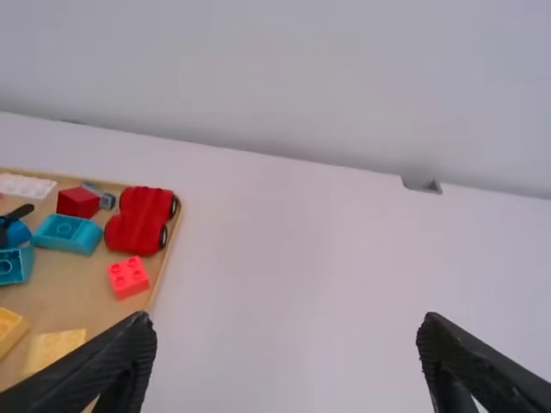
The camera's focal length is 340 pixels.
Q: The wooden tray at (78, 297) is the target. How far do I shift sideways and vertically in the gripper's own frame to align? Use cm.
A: left by 20.2, then down by 15.0
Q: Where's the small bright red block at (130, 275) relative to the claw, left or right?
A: left
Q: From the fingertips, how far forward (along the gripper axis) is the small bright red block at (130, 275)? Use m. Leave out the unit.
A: 0.200
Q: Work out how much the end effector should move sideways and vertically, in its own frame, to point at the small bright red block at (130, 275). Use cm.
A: left by 15.2, then down by 13.3
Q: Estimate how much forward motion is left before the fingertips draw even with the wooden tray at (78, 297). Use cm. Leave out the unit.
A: 18.7
